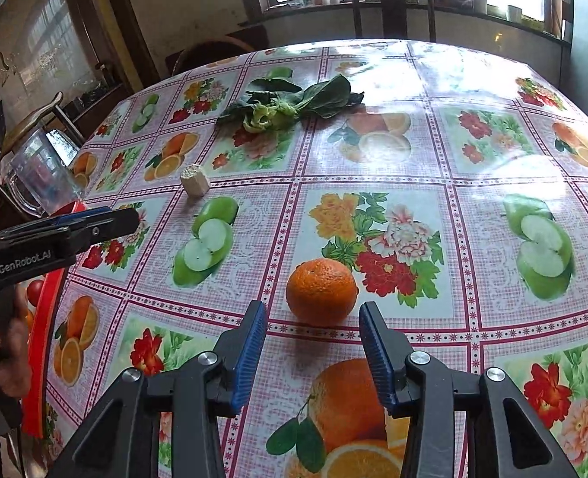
The orange at pixel (321, 291) — depth (cm)? Just the number.
12.4
How far back from the lens is the spot at pixel (118, 400) (cm)? Just the number.
5.4
Of the spot at pixel (515, 162) and the spot at pixel (240, 162), is the latter farther from the camera?
Yep.
Would you say the spot at pixel (336, 65) lies more than 10 centimeters from where the camera is?
Yep.
